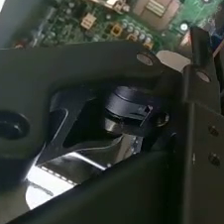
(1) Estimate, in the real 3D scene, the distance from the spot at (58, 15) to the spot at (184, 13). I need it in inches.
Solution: Looks like 5.3 in.
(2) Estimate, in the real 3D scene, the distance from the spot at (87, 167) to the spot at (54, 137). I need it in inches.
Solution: Looks like 10.2 in.
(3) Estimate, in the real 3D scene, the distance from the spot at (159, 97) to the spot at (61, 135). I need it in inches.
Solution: Looks like 1.1 in.
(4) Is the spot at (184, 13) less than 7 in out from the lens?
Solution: Nope
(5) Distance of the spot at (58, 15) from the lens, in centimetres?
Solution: 42.8 cm, roughly.
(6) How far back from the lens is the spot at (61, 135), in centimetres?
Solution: Maybe 9.9 cm.
